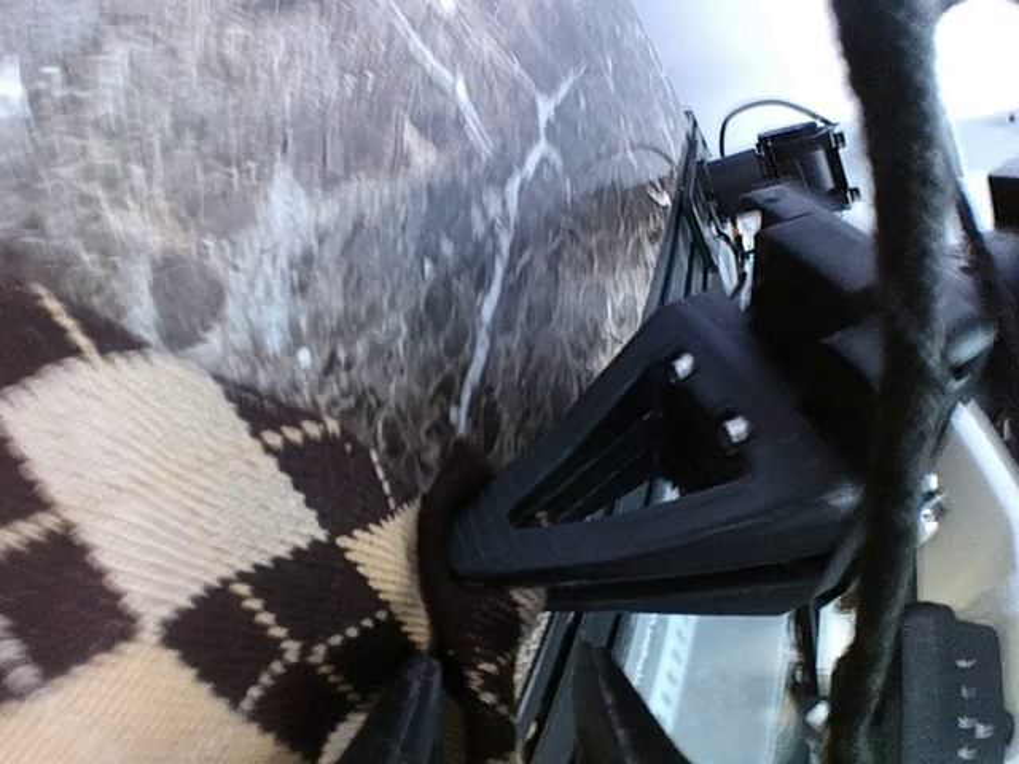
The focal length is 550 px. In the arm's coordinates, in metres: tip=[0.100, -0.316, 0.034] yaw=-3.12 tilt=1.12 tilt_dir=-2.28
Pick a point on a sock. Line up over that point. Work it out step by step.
Sock: pixel (193, 527)
Spot straight below the gripper: (403, 653)
Offset right in the picture ≈ -0.048 m
Offset up in the picture ≈ 0.024 m
Picture right, in the arm's axes = (cos(yaw), sin(yaw)) = (cos(-3.12), sin(-3.12)) = (-1.000, -0.022)
Picture up, in the arm's axes = (-sin(yaw), cos(yaw)) = (0.022, -1.000)
Move = offset right × picture right + offset up × picture up = -0.048 × (-1.000, -0.022) + 0.024 × (0.022, -1.000) = (0.049, -0.023) m
New position = tip + move = (0.100, -0.316) + (0.049, -0.023) = (0.149, -0.339) m
Distance to move = √(0.049² + (-0.023)²) = 0.054 m
Lined up before the move (within 0.02 m)? 0.054 ≥ 0.02, so no
